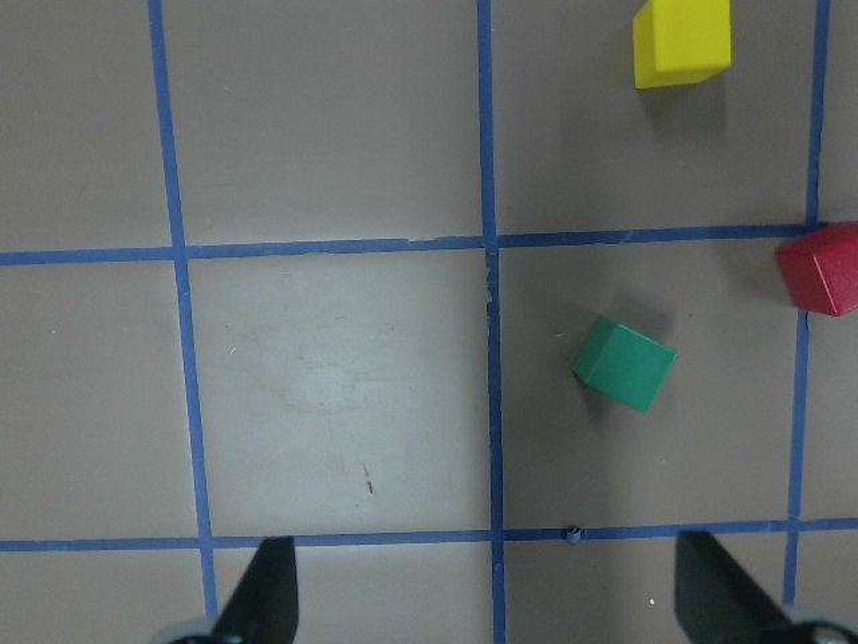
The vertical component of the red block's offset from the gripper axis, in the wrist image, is 7.0 centimetres up.
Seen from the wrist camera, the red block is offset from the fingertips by 25.0 centimetres right.
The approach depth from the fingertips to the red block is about 27.5 centimetres.
